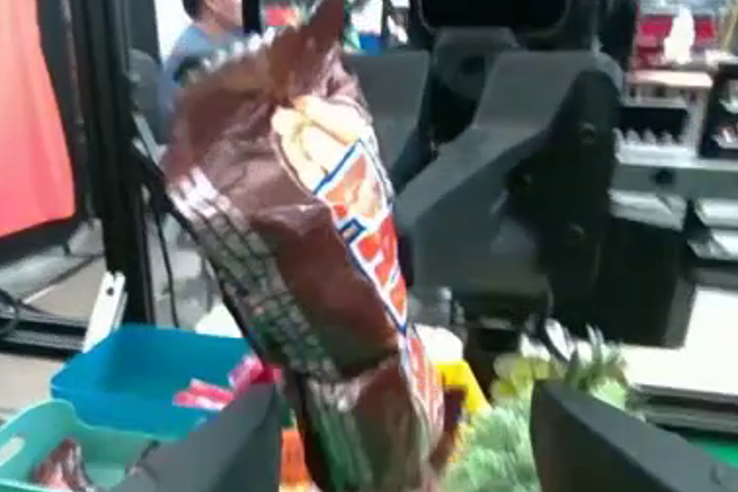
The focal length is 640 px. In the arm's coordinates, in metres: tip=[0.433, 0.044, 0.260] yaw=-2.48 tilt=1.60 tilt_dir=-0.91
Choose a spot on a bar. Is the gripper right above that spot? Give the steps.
Bar: pixel (313, 256)
Going straight down, the gripper lands at: (401, 417)
Offset right in the picture ≈ -0.015 m
Offset up in the picture ≈ -0.008 m, after correcting for the viewing angle (in raw pixels, the point is above the landing spot)
Picture right, in the arm's axes = (cos(yaw), sin(yaw)) = (cos(-2.48), sin(-2.48)) = (-0.789, -0.614)
Picture up, in the arm's axes = (-sin(yaw), cos(yaw)) = (0.614, -0.789)
Move = offset right × picture right + offset up × picture up = -0.015 × (-0.789, -0.614) + (-0.008) × (0.614, -0.789) = (0.007, 0.016) m
Target = tip + move = (0.433, 0.044) + (0.007, 0.016) = (0.440, 0.060) m
Length of the move = √(0.007² + 0.016²) = 0.017 m
Lined up (within 0.02 m)? 0.017 < 0.02, so yes
